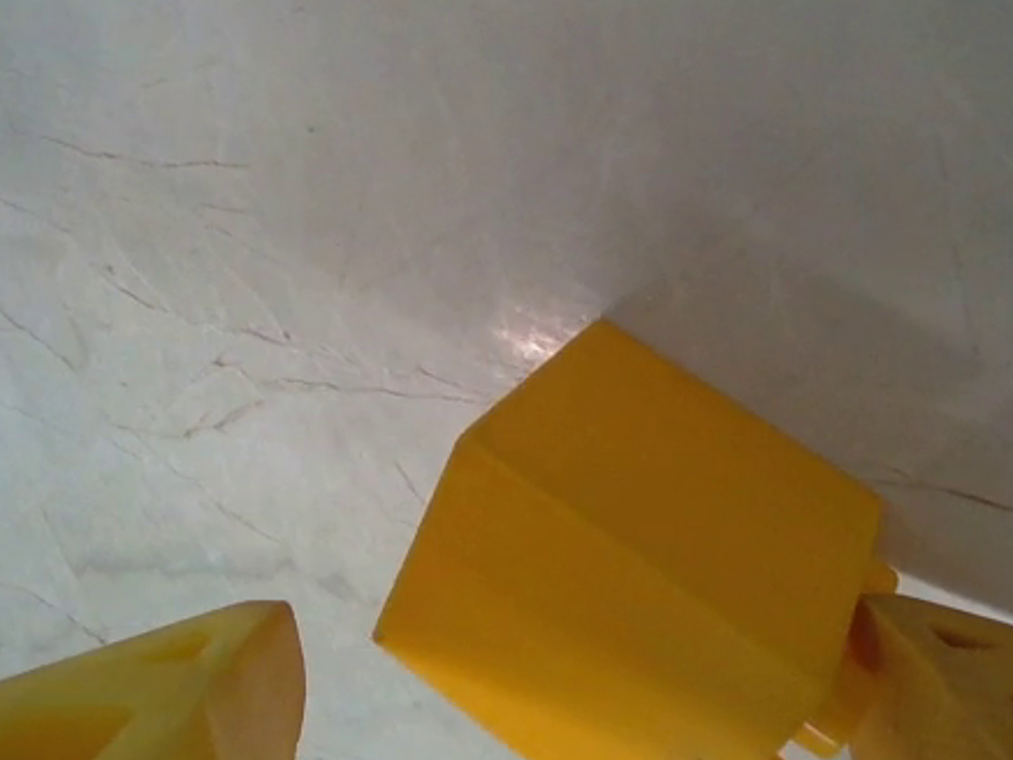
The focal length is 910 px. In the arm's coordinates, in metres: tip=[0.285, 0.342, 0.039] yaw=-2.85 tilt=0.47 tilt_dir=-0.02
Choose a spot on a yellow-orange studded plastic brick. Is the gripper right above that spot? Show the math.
Yellow-orange studded plastic brick: at (638, 571)
Spot straight below the gripper: (567, 649)
Offset right in the image ≈ 0.010 m
Offset up in the image ≈ 0.015 m
Image right, in the arm's axes = (cos(yaw), sin(yaw)) = (cos(-2.85), sin(-2.85)) = (-0.958, -0.287)
Image up, in the arm's axes = (-sin(yaw), cos(yaw)) = (0.287, -0.958)
Move = offset right × image right + offset up × image up = 0.010 × (-0.958, -0.287) + 0.015 × (0.287, -0.958) = (-0.005, -0.017) m
Goal = tip + move = (0.285, 0.342) + (-0.005, -0.017) = (0.280, 0.325) m
Length of the move = √((-0.005)² + (-0.017)²) = 0.018 m
Lined up (within 0.02 m)? 0.018 < 0.02, so yes
